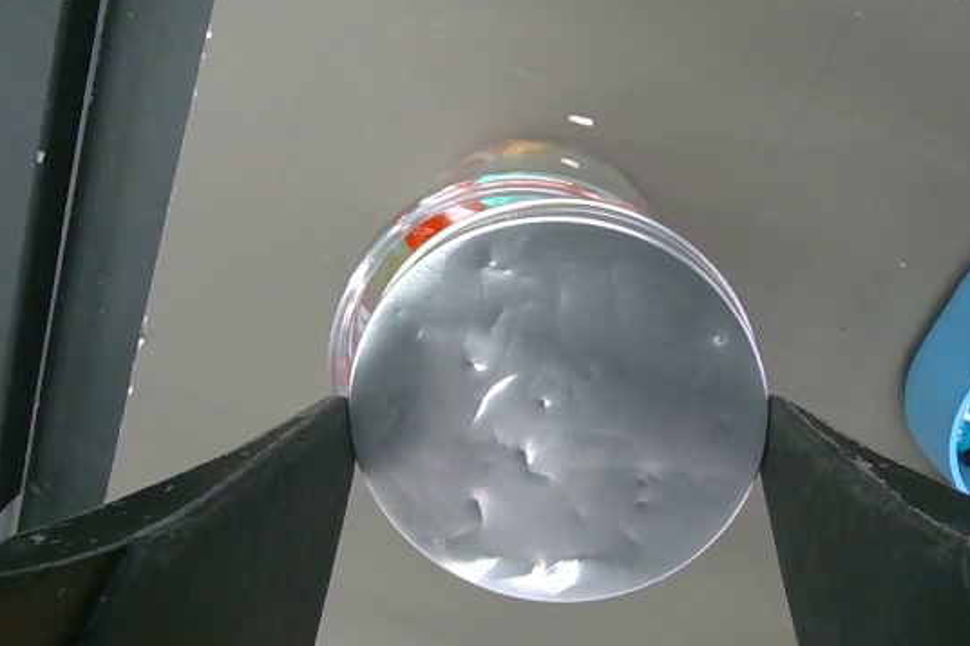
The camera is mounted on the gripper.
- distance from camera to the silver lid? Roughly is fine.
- 14 cm.
